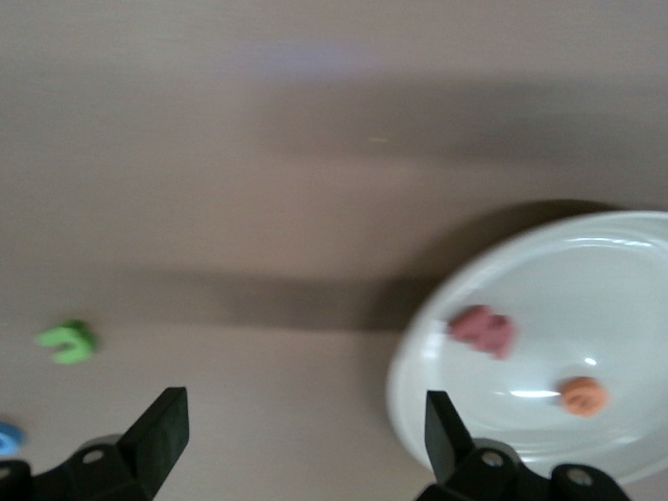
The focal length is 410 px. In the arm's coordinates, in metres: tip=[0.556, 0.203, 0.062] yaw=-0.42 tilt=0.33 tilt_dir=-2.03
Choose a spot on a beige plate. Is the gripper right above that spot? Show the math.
Beige plate: pixel (480, 391)
Where the gripper would land: (317, 306)
Gap right in the image ≈ 0.097 m
Gap up in the image ≈ -0.058 m
Image right, in the arm's axes = (cos(yaw), sin(yaw)) = (cos(-0.42), sin(-0.42)) = (0.913, -0.408)
Image up, in the arm's axes = (-sin(yaw), cos(yaw)) = (0.408, 0.913)
Move = gap right * image right + gap up * image up = 0.097 * (0.913, -0.408) + (-0.058) * (0.408, 0.913) = (0.065, -0.093) m
Goal = tip + move = (0.556, 0.203) + (0.065, -0.093) = (0.621, 0.110) m
Distance to move = sqrt(0.065^2 + (-0.093)^2) = 0.113 m
Lined up (within 0.02 m)? 0.113 >= 0.02, so no
